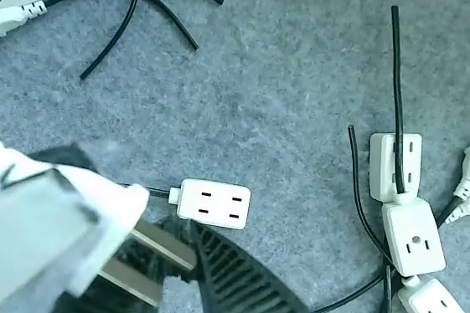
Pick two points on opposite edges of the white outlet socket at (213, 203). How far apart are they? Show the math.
Physical size ≈ 5.8 cm
Opposite edges: (168, 196), (248, 209)
Apparent size = √((248 - 168)² + (209 - 196)²) = 81 px
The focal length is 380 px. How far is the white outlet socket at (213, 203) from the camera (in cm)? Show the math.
Distance from the camera = focal length · physical size / apparent size = 380 · 5.8 / 81 = 27.2 cm
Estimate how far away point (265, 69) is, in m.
0.28
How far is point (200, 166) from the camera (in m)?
0.28
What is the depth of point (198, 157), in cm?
28.2
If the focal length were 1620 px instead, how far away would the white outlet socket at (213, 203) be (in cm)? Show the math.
Distance from the camera = focal length · physical size / apparent size = 1620 · 5.8 / 81 = 116.0 cm
